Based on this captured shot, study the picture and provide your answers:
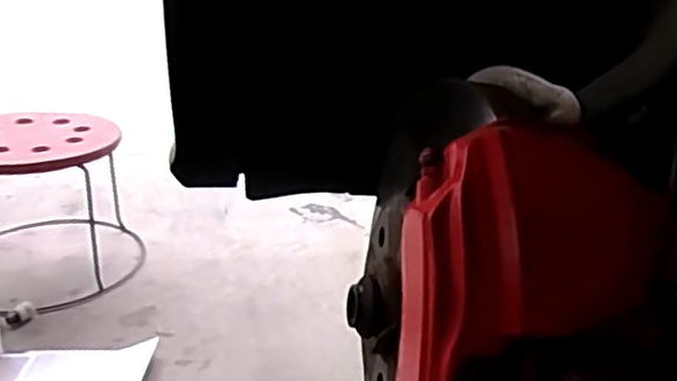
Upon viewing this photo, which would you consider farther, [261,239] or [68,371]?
[261,239]

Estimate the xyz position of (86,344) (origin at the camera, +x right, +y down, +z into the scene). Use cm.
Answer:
(-42.5, 26.5, 129.7)

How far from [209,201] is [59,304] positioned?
1.659ft

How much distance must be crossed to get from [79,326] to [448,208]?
1149 millimetres

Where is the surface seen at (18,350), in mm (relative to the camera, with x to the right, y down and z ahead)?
(-531, 269, 1296)

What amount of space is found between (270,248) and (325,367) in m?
0.440

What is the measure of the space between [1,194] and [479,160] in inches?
68.23

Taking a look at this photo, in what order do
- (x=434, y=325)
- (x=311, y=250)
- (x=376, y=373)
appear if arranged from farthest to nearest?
(x=311, y=250), (x=376, y=373), (x=434, y=325)

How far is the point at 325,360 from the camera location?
1.268 m

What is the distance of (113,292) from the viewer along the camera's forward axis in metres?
1.491

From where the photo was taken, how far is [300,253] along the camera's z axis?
5.266 ft

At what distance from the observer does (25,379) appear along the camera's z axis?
1.231 meters

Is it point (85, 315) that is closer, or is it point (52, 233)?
point (85, 315)

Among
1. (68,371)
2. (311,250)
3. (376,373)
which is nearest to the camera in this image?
(376,373)

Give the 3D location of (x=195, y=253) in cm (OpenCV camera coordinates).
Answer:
(-30.9, 13.7, 161.6)

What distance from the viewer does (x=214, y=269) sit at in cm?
158.3

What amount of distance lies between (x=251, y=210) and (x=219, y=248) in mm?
232

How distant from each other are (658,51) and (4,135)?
1.342m

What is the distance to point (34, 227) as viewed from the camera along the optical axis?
168.0 cm

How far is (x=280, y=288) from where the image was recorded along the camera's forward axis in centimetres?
149.0

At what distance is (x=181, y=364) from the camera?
126.4 centimetres

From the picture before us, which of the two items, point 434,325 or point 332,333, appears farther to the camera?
point 332,333

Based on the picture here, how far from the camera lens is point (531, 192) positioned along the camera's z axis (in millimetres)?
331
